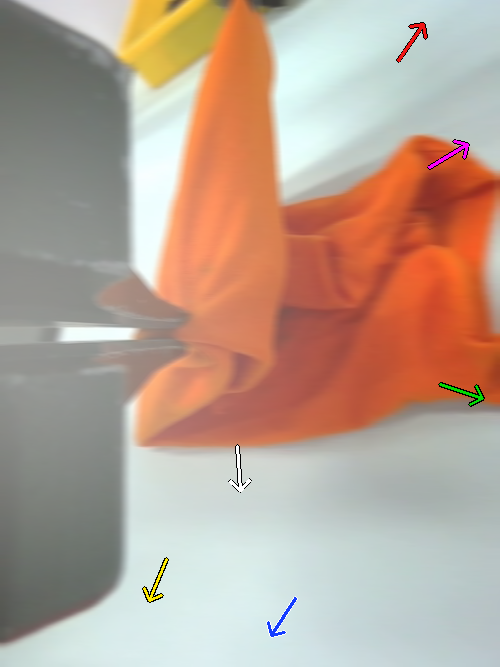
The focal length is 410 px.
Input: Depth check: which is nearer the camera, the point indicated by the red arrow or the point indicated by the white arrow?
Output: The point indicated by the white arrow, I think.
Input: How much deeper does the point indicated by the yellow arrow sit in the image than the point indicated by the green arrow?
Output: 5.0 cm behind.
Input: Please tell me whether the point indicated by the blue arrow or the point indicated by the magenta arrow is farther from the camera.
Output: The point indicated by the magenta arrow is further.
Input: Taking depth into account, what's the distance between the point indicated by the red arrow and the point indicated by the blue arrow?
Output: It comes to 49.4 cm.
